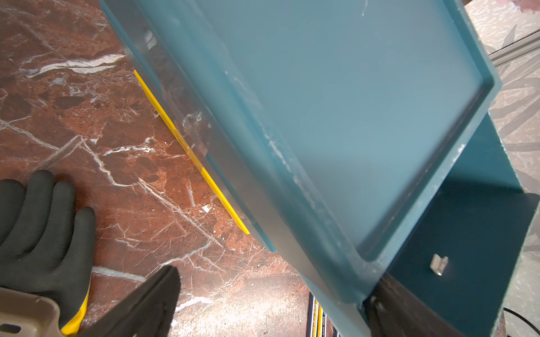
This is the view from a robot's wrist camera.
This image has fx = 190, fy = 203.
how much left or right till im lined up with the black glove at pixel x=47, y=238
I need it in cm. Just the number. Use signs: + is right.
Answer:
-22.3
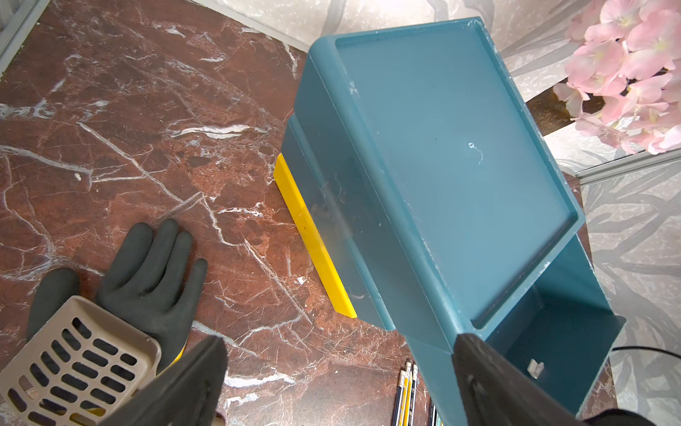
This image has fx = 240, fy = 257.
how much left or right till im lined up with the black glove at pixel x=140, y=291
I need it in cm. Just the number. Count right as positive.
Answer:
-20.6
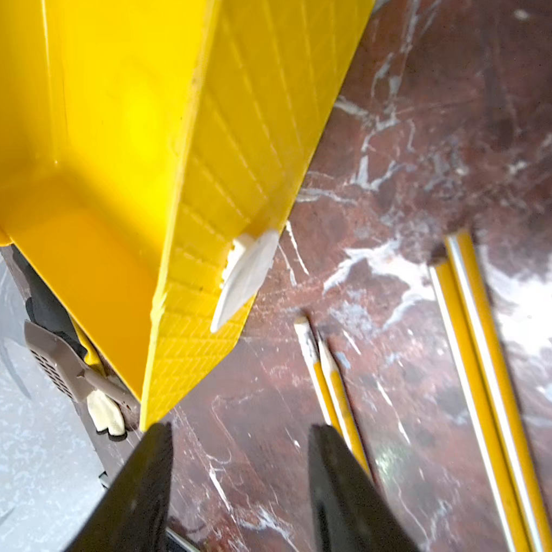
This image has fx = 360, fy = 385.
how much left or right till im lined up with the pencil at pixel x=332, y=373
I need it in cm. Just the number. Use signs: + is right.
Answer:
4.1
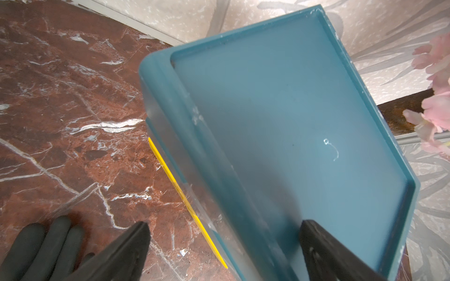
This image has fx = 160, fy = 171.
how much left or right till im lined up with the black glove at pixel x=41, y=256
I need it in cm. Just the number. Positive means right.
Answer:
-21.7
